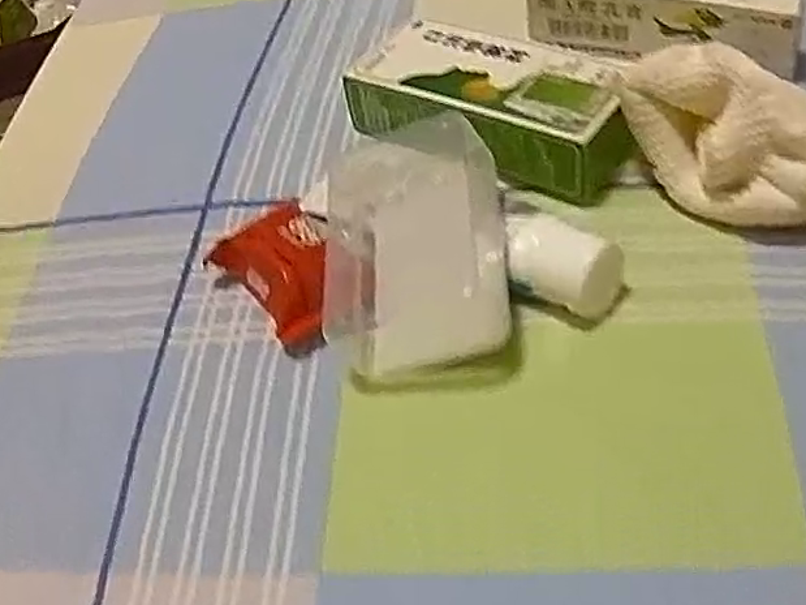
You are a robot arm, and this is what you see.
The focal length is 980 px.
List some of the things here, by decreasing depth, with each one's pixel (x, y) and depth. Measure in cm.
green milk carton box: [550, 120]; 35.6 cm
red snack packet: [279, 256]; 33.7 cm
clear plastic container: [416, 266]; 32.4 cm

